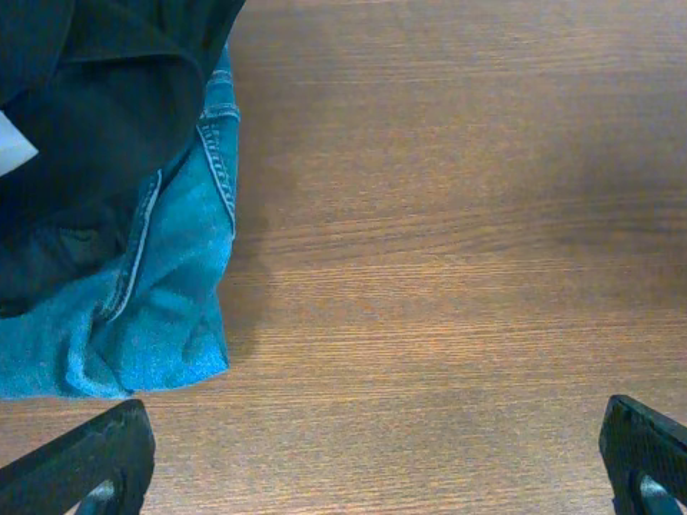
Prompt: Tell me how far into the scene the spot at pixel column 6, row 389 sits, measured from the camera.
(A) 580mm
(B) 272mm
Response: B

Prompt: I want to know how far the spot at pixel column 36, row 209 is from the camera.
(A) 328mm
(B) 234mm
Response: B

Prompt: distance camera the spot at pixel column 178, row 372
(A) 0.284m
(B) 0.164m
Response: A

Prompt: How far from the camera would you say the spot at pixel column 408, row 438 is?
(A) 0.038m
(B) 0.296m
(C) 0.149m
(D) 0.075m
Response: B

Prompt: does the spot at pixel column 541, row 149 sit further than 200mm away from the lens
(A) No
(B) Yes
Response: B

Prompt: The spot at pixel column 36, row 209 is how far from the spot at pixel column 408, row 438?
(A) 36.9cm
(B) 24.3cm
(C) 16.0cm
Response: B

